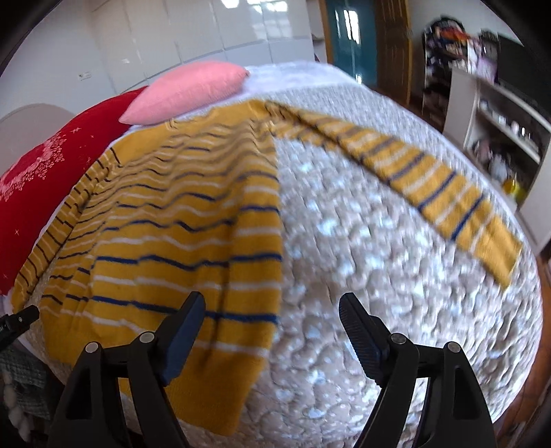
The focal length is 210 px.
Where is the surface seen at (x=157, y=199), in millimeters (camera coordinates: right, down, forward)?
(-132, -42, 216)

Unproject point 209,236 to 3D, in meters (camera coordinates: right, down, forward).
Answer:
(-0.054, 0.000, 0.176)

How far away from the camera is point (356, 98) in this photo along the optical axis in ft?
1.309

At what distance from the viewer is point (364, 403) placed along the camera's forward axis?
9.5 centimetres

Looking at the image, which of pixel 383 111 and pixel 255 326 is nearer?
pixel 255 326

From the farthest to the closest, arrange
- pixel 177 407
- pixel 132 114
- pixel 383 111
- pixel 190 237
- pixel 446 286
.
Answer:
pixel 132 114
pixel 383 111
pixel 190 237
pixel 446 286
pixel 177 407

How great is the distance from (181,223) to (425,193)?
239 mm

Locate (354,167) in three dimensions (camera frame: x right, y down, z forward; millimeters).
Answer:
(92, -77, 219)

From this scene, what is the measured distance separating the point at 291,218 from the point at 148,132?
0.457 m

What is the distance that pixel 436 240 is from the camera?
147 mm

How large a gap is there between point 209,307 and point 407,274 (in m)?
0.147

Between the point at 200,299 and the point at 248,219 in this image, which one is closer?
the point at 200,299

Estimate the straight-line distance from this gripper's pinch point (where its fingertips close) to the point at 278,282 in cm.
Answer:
1.1

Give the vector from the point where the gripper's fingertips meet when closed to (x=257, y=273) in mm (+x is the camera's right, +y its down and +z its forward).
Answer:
(-12, -11, 13)

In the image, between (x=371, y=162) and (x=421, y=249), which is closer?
(x=421, y=249)

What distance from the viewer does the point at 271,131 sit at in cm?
29.4

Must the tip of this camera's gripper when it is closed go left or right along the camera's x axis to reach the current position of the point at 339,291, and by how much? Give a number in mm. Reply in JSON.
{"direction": "right", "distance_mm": 46}

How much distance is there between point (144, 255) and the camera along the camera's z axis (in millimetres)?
162

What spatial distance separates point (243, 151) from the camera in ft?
0.784

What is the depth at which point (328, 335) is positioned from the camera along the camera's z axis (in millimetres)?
124

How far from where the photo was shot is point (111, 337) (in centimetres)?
11.6

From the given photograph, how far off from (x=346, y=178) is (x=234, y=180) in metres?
0.117

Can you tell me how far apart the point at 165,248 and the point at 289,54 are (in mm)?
2430

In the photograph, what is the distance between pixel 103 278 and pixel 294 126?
317mm

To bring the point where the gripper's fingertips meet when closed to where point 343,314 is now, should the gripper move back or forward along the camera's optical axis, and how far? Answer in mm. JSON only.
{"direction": "back", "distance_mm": 28}

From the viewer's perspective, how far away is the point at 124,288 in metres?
0.144

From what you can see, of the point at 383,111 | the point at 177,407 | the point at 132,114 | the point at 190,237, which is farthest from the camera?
the point at 132,114
